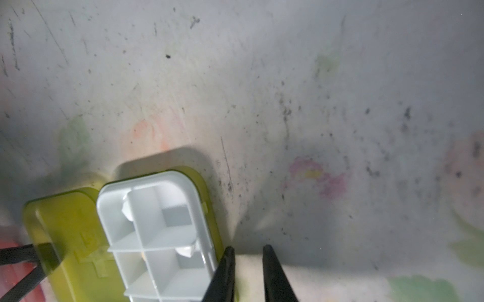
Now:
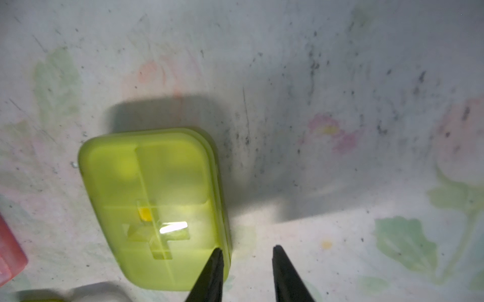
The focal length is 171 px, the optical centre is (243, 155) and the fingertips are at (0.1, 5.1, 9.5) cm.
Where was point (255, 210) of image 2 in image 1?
[245, 260]
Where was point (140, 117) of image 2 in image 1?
[135, 168]
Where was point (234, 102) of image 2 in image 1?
[214, 151]
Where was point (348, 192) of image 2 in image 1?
[347, 242]
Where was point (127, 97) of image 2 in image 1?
[125, 151]
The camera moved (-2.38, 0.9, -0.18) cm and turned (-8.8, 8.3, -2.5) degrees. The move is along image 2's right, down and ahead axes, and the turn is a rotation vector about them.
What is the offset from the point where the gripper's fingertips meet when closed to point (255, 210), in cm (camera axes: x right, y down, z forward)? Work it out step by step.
Same point in image 1: (245, 260)
Lens distortion: small
With the camera's turn undone = (245, 260) rotated by (8.8, -8.3, 2.5) degrees = (217, 227)
Parallax in x = 217 - 255 = -38 px
Pixels from centre = 217 - 243 = -26 px
Depth = (focal length * move right - pixels from centre * move ahead) / parallax = (171 * (-2.38) - (-26) * (-0.18)) / (-38) = (-406.98 - 4.68) / (-38) = -411.66 / (-38) = 10.8 cm
Right of the camera ~ 0.8 cm
Down from the camera ~ 3.2 cm
Offset = (right, down, depth) - fingertips = (0.8, 3.2, 10.8) - (0.1, 5.1, 9.5) = (0.7, -1.9, 1.3) cm
Would the fingertips close on that exact spot? no
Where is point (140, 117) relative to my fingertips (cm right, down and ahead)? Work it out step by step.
Same point in image 1: (135, 168)
Lens distortion: small
With the camera's turn undone = (135, 168) rotated by (8.8, -8.3, 2.5) degrees = (96, 136)
Parallax in x = 96 - 140 = -44 px
Pixels from centre = 96 - 243 = -147 px
Depth = (focal length * move right - pixels from centre * move ahead) / parallax = (171 * (-2.38) - (-147) * (-0.18)) / (-44) = (-406.98 - 26.46) / (-44) = -433.44 / (-44) = 9.9 cm
Right of the camera = (x - centre x) * depth / focal length = (140 - 243) * 9.9 / 171 = -6.0 cm
Down from the camera = (y - centre y) * depth / focal length = (117 - 155) * 9.9 / 171 = -2.2 cm
Offset = (right, down, depth) - fingertips = (-6.0, -2.2, 9.9) - (0.1, 5.1, 9.5) = (-6.1, -7.3, 0.4) cm
Would the fingertips close on that exact spot? no
